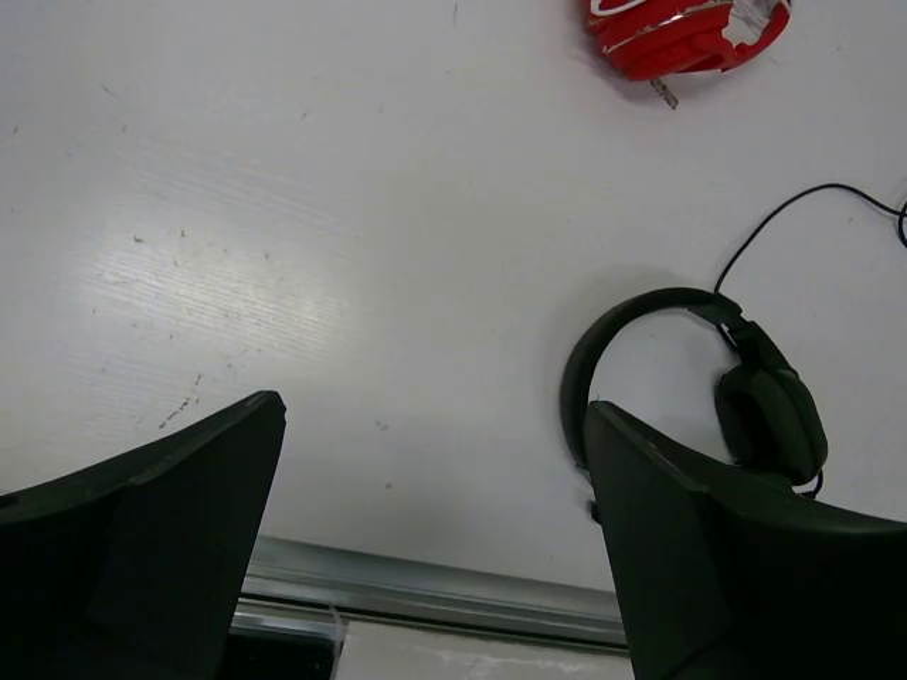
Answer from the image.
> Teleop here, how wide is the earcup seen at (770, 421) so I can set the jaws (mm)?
71
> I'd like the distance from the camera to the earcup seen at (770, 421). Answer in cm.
38.2
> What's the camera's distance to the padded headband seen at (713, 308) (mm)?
403
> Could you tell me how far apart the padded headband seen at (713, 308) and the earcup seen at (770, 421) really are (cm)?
8.8
